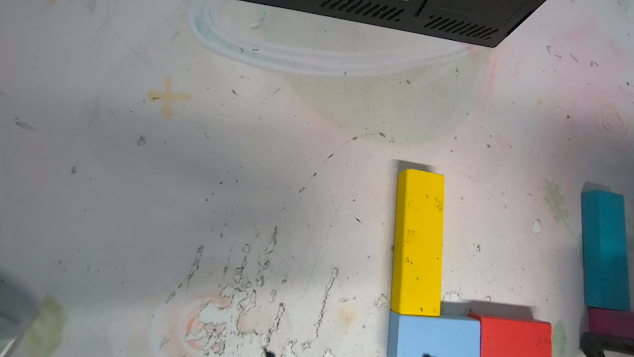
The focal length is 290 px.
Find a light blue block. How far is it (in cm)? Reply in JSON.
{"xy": [443, 336], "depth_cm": 18.8}
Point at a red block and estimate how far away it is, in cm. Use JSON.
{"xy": [515, 344], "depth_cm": 20.1}
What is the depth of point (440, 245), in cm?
19.7
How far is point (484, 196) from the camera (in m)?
0.228
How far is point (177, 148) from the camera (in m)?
0.178
